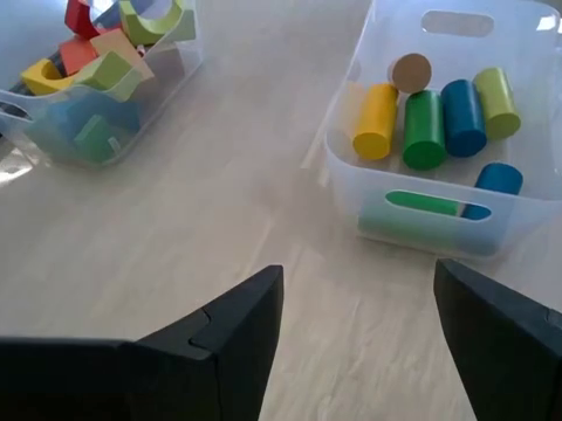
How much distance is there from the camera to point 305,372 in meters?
0.219

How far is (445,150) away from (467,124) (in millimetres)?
27

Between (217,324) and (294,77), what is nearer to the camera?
(217,324)

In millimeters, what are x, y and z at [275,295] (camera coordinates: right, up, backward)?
(-1, -20, -90)

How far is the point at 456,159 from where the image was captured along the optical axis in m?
0.293

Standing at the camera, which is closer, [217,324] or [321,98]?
[217,324]

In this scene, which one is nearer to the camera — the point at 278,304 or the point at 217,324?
the point at 217,324

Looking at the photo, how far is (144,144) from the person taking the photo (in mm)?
344

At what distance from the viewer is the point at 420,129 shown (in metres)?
0.273

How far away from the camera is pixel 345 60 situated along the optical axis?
15.17 inches

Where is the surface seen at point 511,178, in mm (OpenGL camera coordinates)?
(152, 21, -238)

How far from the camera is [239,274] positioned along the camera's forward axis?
0.855ft

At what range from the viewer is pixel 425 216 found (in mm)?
218

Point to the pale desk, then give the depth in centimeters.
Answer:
(296, 246), 26.8 centimeters

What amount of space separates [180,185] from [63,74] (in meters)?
0.177

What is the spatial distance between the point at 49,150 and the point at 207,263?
17.8 centimetres

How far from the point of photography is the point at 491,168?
0.248 metres

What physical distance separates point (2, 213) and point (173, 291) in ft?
0.544
